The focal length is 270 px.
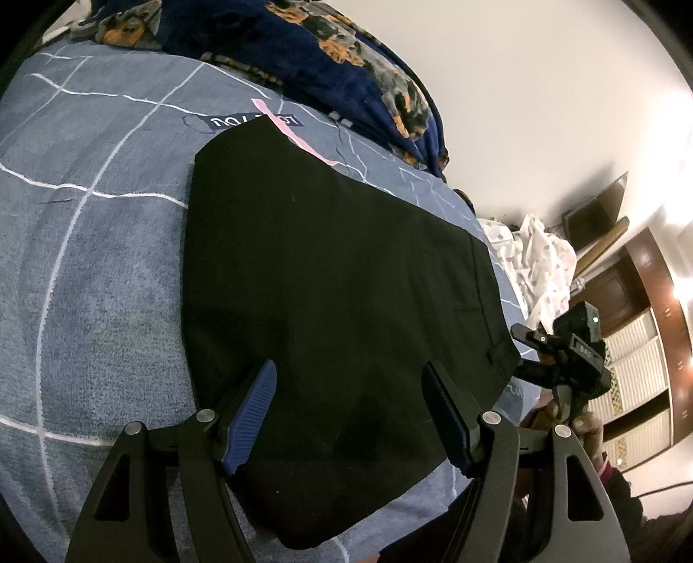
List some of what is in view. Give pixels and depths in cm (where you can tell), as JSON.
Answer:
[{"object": "dark floral blanket", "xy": [329, 56]}, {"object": "black pants", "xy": [338, 303], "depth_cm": 14.9}, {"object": "blue bedspread", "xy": [95, 260]}]

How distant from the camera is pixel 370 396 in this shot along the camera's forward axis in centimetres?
13.5

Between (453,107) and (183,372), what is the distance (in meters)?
0.75

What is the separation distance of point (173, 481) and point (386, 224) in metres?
0.20

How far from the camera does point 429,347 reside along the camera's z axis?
17.2cm

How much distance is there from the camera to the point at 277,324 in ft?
0.40

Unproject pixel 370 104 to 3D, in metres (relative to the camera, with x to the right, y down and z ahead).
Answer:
(0.036, -0.290, 0.334)

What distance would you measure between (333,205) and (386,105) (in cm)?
30.4

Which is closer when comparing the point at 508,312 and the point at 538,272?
the point at 508,312

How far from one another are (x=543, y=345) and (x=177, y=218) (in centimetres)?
32.5

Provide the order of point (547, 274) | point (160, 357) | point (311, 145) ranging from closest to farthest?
1. point (160, 357)
2. point (311, 145)
3. point (547, 274)

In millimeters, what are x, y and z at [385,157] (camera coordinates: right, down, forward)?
(64, -227, 404)

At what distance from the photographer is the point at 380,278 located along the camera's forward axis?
0.17 meters

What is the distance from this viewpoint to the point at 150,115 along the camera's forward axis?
0.13 m

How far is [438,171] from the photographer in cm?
58.1

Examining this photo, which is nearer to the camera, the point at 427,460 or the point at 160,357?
the point at 160,357

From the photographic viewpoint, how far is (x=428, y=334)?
0.580 ft

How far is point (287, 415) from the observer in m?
0.11
